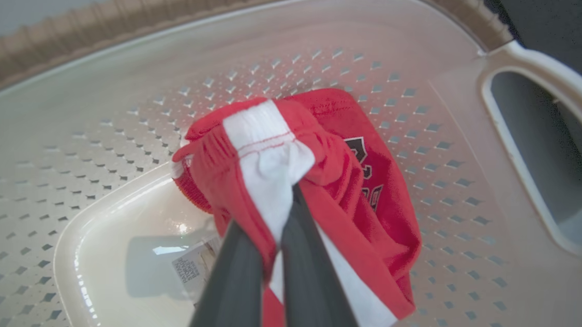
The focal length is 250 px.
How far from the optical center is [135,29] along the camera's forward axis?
3.22 inches

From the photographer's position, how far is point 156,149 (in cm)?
17.7

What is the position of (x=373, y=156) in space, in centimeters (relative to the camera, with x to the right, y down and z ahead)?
(5.4, -0.5, 16.7)

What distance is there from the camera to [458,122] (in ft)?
0.459

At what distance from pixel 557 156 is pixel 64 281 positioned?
0.522m

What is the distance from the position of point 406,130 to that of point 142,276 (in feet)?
0.757

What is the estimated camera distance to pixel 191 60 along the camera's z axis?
111mm

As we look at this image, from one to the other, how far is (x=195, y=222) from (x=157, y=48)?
15.9 cm

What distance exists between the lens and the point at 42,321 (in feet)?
0.488

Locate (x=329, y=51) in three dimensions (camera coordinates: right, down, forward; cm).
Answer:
(2.3, -6.6, 14.5)

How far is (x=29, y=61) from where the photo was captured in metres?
0.071

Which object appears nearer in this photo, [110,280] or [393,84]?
[393,84]

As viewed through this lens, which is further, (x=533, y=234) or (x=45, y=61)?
(x=533, y=234)

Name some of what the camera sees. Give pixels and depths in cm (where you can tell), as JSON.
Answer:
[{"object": "paper label", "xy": [195, 267], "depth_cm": 21.3}, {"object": "clothing", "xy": [356, 192]}]

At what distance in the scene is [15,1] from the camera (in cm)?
20.0

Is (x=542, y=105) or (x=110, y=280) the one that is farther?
(x=542, y=105)

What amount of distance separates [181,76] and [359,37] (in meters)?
0.096

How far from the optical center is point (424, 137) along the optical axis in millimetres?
163
